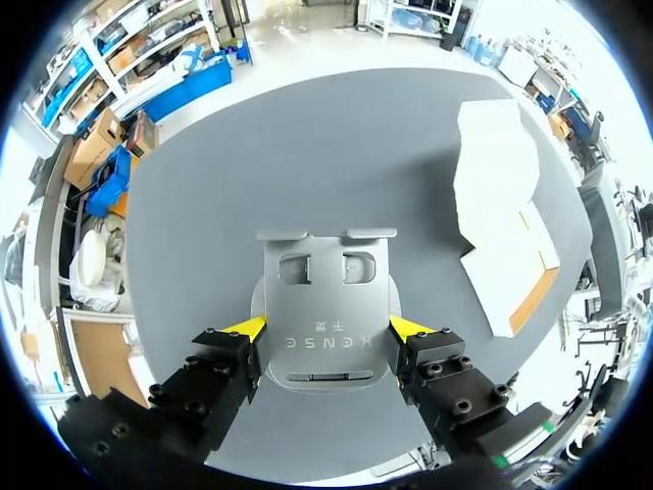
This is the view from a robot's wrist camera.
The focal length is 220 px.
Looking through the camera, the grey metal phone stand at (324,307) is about 9.5 centimetres away.
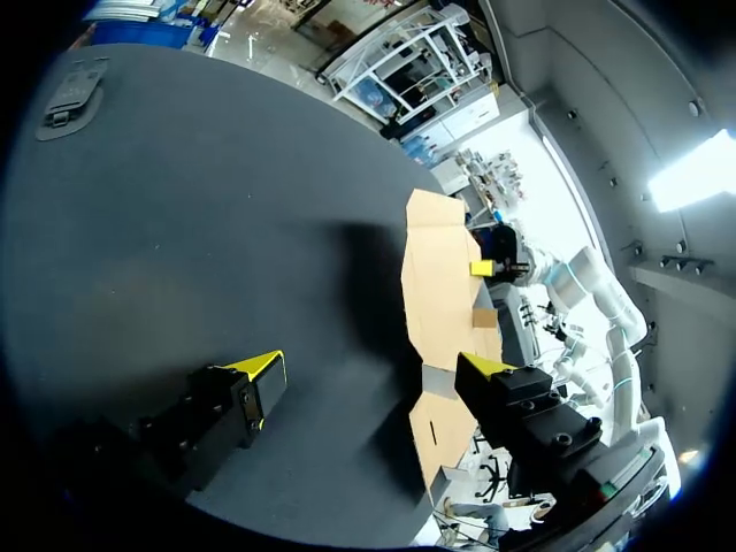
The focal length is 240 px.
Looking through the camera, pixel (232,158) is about 19.0 centimetres away.
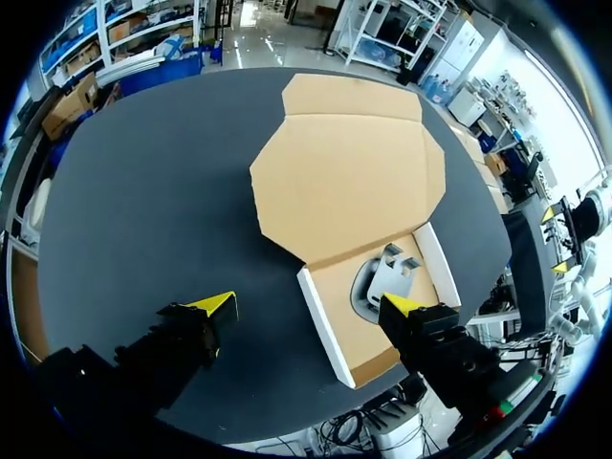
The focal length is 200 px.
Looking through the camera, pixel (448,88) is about 236.5 centimetres away.
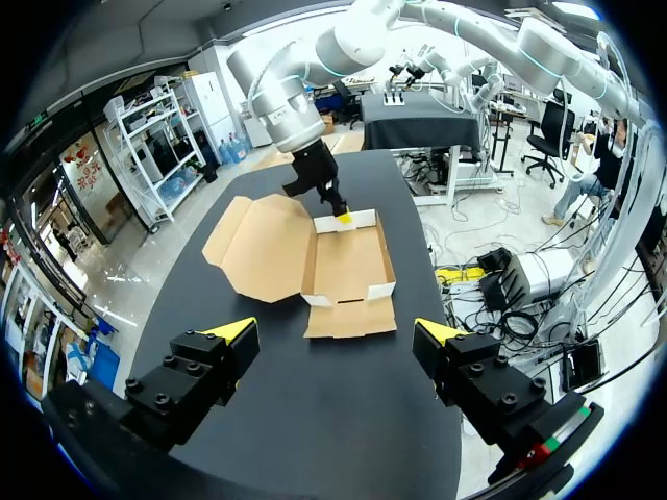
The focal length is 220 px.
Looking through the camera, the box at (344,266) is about 42.3 centimetres away.
